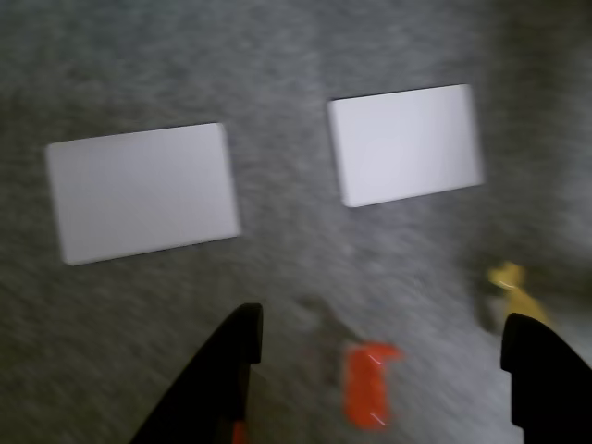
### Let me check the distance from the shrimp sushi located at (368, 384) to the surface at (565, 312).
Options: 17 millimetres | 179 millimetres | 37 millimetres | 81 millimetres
179 millimetres

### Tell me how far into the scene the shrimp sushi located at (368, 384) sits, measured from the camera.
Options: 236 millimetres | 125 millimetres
236 millimetres

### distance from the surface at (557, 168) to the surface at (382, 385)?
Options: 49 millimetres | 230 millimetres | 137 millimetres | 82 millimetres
230 millimetres

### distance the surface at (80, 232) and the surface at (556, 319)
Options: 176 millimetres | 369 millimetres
369 millimetres

